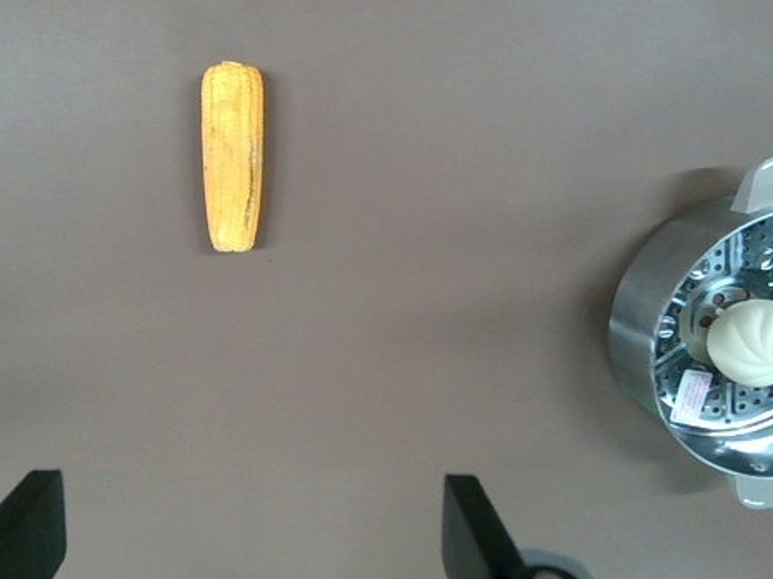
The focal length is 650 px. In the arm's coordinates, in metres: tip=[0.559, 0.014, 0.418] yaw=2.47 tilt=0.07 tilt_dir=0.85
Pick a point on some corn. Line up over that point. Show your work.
Corn: pixel (234, 94)
Spot straight below the gripper: (287, 233)
Error right in the picture: about -0.039 m
Error up in the picture: about 0.120 m
Picture right, in the arm's axes = (cos(yaw), sin(yaw)) = (cos(2.47), sin(2.47)) = (-0.783, 0.622)
Picture up, in the arm's axes = (-sin(yaw), cos(yaw)) = (-0.622, -0.783)
Move = error right * picture right + error up * picture up = -0.039 * (-0.783, 0.622) + 0.120 * (-0.622, -0.783) = (-0.044, -0.118) m
Goal = tip + move = (0.559, 0.014) + (-0.044, -0.118) = (0.515, -0.104) m
Length of the move = sqrt((-0.044)^2 + (-0.118)^2) = 0.126 m
Lined up before moving (within 0.02 m)? 0.126 >= 0.02, so no
